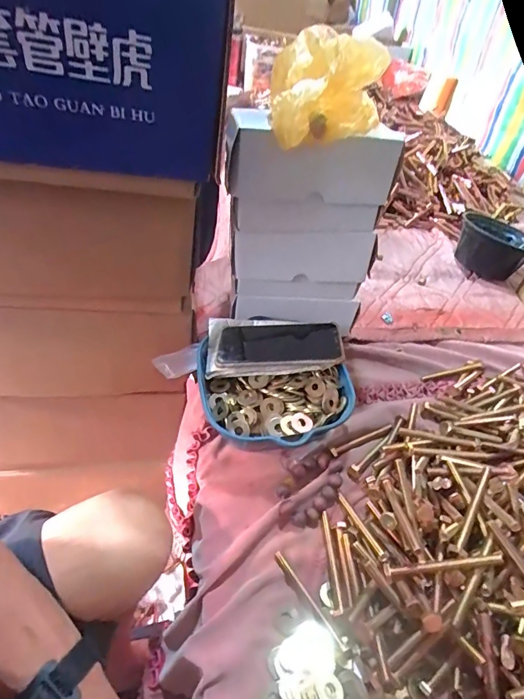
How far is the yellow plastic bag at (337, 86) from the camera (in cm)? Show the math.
Opposite edges: (324, 24), (324, 141)
Real span ≈ 11.9 cm
Span in the image = 141 − 24 = 117 px
Focal length ≈ 410 px
Depth = focal length × real span ÷ span in the image = 410 × 11.9 ÷ 117 = 41.7 cm
